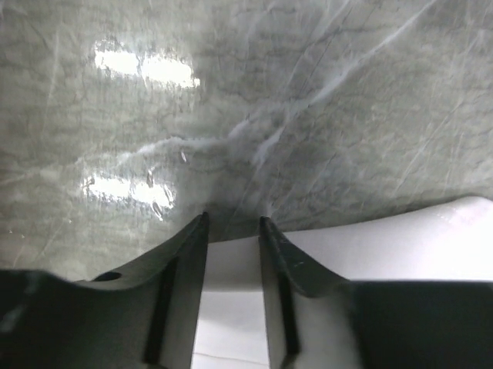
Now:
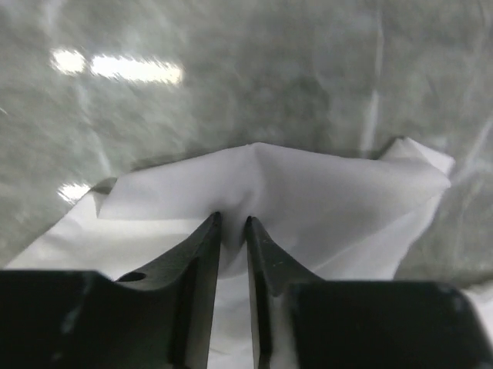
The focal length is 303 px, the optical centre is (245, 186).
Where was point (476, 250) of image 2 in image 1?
out of view
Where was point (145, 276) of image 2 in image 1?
on the gripper
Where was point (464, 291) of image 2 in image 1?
on the gripper
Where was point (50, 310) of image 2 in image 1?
on the gripper
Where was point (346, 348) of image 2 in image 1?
on the gripper
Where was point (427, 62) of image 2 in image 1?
out of view
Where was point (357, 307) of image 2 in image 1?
on the gripper
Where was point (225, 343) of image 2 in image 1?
out of view
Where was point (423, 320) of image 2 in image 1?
on the gripper
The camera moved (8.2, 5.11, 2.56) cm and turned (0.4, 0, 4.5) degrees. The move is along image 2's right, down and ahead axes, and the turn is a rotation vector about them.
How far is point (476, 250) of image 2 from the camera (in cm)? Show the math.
Match in image 1: out of view, so can't triangulate
Estimated depth ≈ 17.7 cm
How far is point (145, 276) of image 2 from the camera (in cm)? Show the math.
Match in image 1: it moves with the camera, so can't triangulate
Estimated depth ≈ 7.5 cm
